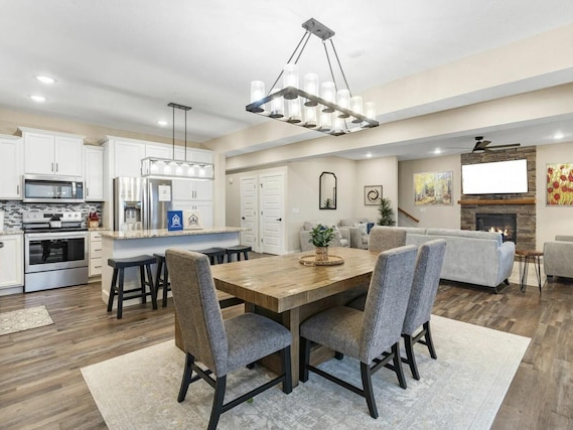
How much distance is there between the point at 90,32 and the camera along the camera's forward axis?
2.72 m

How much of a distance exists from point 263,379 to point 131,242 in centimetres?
262

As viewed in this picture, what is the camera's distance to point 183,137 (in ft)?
21.4

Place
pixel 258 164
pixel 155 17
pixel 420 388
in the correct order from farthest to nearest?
pixel 258 164 → pixel 155 17 → pixel 420 388

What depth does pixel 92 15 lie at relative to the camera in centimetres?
248

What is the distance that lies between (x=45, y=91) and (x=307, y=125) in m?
3.56

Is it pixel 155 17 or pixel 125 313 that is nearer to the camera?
pixel 155 17

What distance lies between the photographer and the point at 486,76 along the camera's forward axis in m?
2.89

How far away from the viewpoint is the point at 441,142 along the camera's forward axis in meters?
6.77

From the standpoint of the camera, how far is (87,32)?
2722 mm

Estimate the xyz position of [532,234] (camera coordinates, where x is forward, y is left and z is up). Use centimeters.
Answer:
(730, -591, -46)

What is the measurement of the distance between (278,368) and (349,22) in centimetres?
270

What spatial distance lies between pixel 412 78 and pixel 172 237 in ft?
11.9

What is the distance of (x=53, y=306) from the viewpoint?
396 cm

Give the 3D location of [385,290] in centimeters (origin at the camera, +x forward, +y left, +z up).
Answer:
(173, -55, -42)

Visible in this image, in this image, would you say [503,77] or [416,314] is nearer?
[416,314]

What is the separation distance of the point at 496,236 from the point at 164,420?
442 cm

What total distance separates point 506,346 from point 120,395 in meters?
3.06

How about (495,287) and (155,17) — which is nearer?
(155,17)

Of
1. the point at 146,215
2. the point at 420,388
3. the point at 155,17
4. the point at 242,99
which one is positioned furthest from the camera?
the point at 146,215

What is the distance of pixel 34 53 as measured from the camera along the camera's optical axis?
3.14 meters

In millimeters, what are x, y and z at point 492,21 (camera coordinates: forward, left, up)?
(2414, -1632, 1527)

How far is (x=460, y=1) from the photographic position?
219cm
